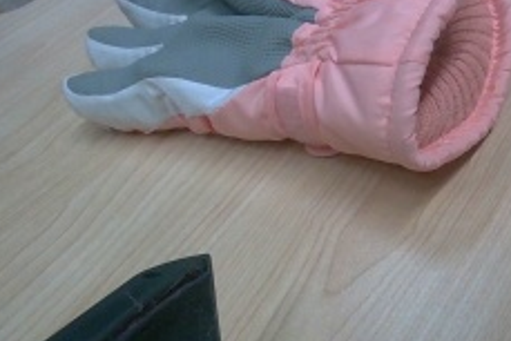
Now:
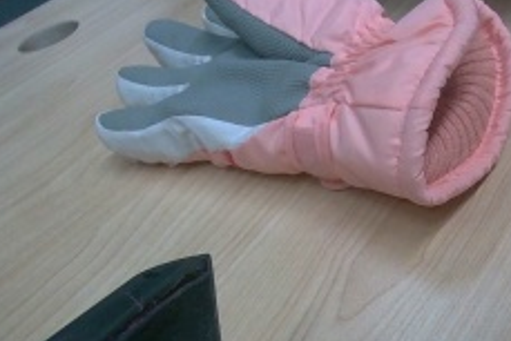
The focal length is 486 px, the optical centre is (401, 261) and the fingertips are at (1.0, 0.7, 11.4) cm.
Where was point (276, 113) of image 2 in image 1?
[257, 73]
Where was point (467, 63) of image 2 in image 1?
[462, 19]
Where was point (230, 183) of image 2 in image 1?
[210, 152]
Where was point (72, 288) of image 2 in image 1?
[41, 263]
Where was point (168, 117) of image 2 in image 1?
[141, 79]
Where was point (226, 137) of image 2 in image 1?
[204, 100]
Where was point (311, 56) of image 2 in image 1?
[294, 12]
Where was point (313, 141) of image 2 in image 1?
[297, 103]
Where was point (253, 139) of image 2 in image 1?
[232, 102]
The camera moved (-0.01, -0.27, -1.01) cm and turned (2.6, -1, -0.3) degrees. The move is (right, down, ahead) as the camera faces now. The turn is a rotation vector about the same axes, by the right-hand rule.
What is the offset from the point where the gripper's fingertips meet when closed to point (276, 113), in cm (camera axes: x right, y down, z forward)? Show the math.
Same point in image 1: (257, 73)
Lens distortion: small, but there's too little parallax to triangulate reliably
Depth by eye ≈ 19.0 cm
Right of the camera = (x - centre x) * depth / focal length = (276 - 401) * 19.0 / 486 = -4.9 cm
Down from the camera = (y - centre y) * depth / focal length = (113 - 261) * 19.0 / 486 = -5.8 cm
Offset = (right, down, depth) - fingertips = (-4.9, -5.8, 19.0) - (1.0, 0.7, 11.4) = (-5.9, -6.5, 7.6) cm
Would the fingertips close on that exact spot? no
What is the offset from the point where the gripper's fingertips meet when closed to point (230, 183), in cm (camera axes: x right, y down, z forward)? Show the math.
Same point in image 1: (210, 152)
Lens distortion: small
Without the rotation = (210, 152) rotated by (-2.6, 1, 0.3) degrees = (222, 175)
Disparity in x = 222 - 230 = -8 px, too small to triangulate
Depth by eye ≈ 21.6 cm
Right of the camera = (x - centre x) * depth / focal length = (230 - 401) * 21.6 / 486 = -7.6 cm
Down from the camera = (y - centre y) * depth / focal length = (183 - 261) * 21.6 / 486 = -3.5 cm
Offset = (right, down, depth) - fingertips = (-7.6, -3.5, 21.6) - (1.0, 0.7, 11.4) = (-8.6, -4.2, 10.2) cm
Would the fingertips close on that exact spot? no
